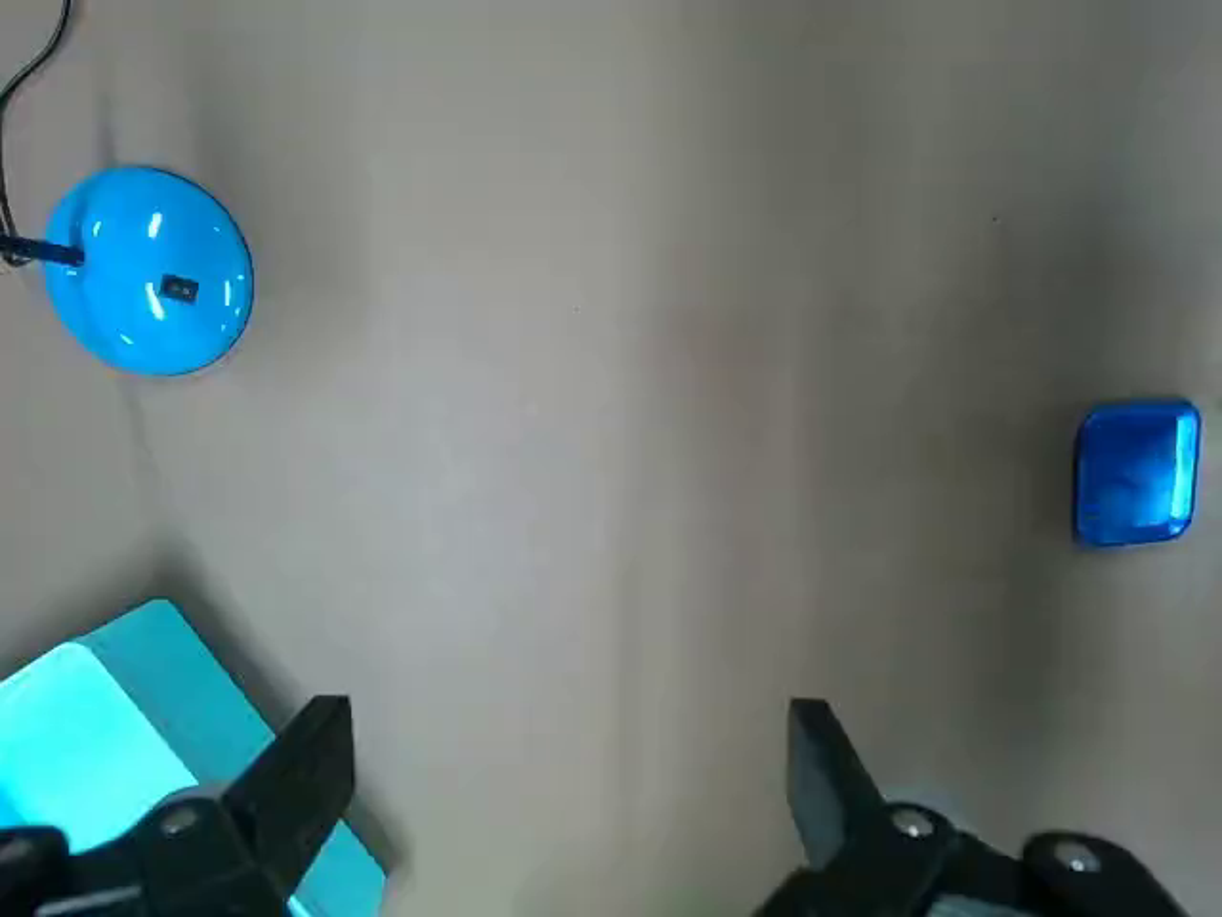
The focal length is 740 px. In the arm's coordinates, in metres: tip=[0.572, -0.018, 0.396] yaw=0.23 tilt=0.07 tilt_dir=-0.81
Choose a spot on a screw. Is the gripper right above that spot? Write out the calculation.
Screw: pixel (1075, 854)
Spot straight below the gripper: (593, 437)
Error right in the image ≈ 0.062 m
Error up in the image ≈ 0.016 m (measured parallel to the ground, though from here the point appears below the landing spot)
Image right, in the arm's axes = (cos(yaw), sin(yaw)) = (cos(0.23), sin(0.23)) = (0.974, 0.228)
Image up, in the arm's axes = (-sin(yaw), cos(yaw)) = (-0.228, 0.974)
Move = error right · image right + error up · image up = 0.062 · (0.974, 0.228) + 0.016 · (-0.228, 0.974) = (0.057, 0.030) m
New position = tip + move = (0.572, -0.018) + (0.057, 0.030) = (0.629, 0.012) m
Distance to move = √(0.057² + 0.030²) = 0.064 m
Lined up (within 0.02 m)? 0.064 ≥ 0.02, so no
